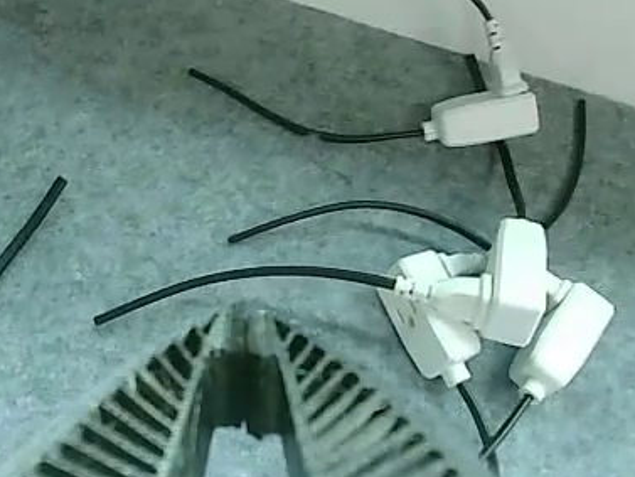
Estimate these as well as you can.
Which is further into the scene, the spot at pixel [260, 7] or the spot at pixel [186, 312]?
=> I think the spot at pixel [260, 7].
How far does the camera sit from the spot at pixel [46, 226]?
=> About 339 millimeters.
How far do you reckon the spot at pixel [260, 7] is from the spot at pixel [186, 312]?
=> I'd say 184 millimeters.
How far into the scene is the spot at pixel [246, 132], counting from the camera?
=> Maybe 381 millimeters.
